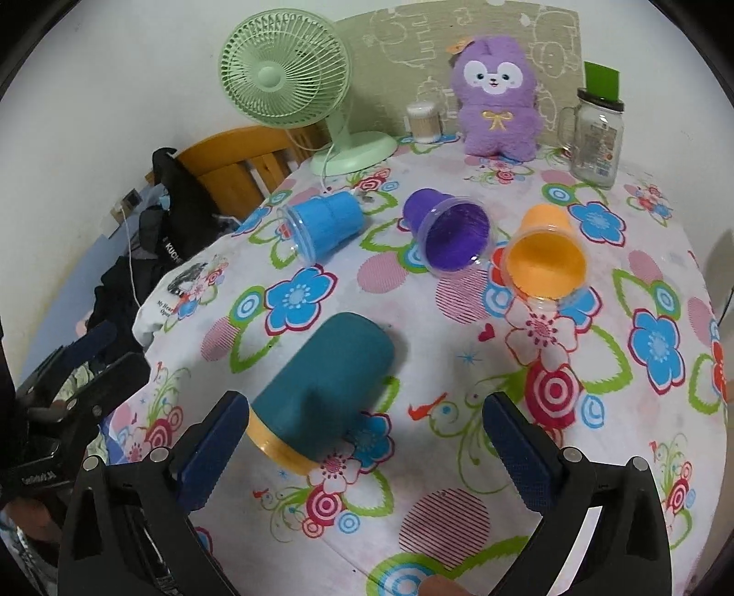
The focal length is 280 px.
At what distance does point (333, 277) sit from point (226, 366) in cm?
15.0

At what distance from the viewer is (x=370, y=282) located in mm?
281

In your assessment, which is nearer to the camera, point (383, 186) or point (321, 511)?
point (321, 511)

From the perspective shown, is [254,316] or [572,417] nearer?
[572,417]

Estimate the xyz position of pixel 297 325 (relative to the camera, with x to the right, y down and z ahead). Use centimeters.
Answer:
(-6.6, 1.2, 27.4)

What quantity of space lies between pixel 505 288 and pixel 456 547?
0.701ft

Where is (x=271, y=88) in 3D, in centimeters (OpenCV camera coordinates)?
(-13.4, -32.4, 29.4)

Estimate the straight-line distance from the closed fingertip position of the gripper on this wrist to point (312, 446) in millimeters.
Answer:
64

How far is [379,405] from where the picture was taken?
0.21 meters

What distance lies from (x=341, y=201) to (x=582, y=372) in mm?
288

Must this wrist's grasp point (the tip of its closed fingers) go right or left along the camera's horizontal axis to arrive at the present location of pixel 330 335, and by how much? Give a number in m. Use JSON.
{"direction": "left", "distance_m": 0.024}

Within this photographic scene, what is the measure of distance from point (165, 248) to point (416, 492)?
0.99 m

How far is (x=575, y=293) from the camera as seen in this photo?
0.674 ft

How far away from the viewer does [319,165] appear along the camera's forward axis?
47.0 centimetres

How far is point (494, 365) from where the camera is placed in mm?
196

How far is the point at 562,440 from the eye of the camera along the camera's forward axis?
147mm

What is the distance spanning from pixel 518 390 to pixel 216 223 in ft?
3.51

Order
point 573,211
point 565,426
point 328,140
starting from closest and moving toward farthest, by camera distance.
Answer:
point 565,426 → point 573,211 → point 328,140

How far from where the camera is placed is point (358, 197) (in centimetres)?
38.6

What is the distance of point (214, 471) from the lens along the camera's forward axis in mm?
74

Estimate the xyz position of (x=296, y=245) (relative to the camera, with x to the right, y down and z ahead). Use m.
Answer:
(-0.089, -0.088, 0.354)

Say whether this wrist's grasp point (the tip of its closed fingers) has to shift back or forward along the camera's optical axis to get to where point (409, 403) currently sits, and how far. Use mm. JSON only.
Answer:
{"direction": "forward", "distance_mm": 71}

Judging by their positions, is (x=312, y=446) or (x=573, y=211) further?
(x=573, y=211)

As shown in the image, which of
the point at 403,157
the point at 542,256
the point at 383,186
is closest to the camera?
the point at 542,256

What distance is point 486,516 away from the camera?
136 millimetres

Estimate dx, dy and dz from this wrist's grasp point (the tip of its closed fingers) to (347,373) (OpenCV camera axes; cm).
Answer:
(-1.2, 0.2, 4.9)

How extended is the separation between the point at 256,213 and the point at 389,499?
478 millimetres
